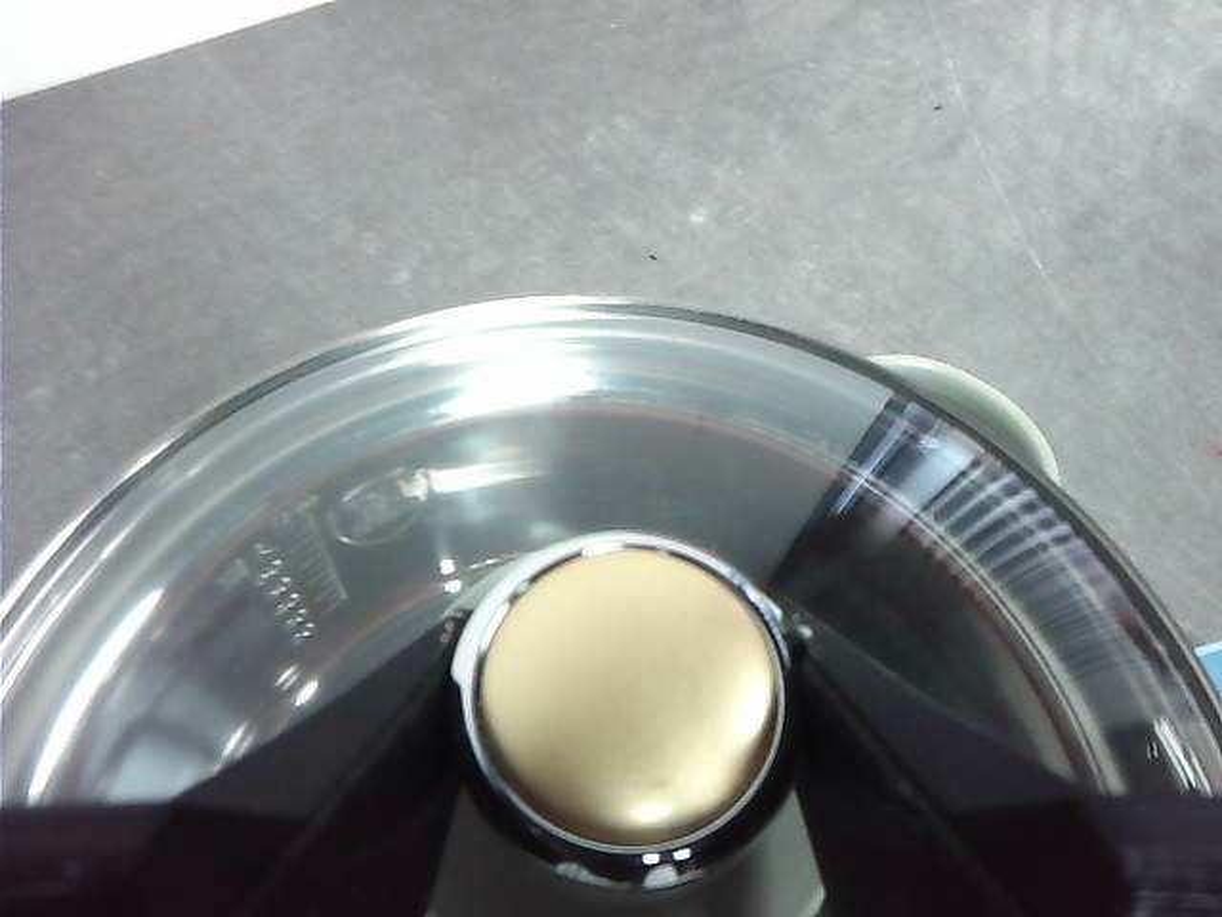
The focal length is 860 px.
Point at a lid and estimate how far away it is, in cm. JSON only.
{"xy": [308, 545], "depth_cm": 17.8}
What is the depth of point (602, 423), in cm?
19.0
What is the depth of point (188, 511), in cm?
16.7
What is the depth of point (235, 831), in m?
0.064
